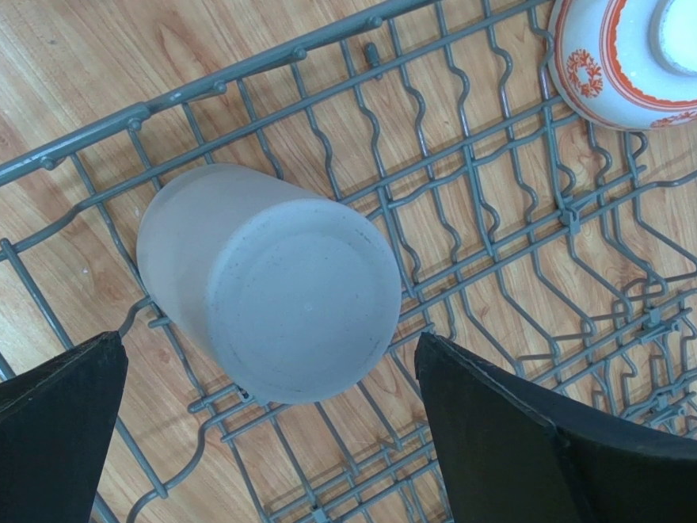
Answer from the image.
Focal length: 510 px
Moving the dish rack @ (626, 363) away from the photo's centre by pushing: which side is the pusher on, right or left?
left

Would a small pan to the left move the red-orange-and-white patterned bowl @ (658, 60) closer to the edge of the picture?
yes

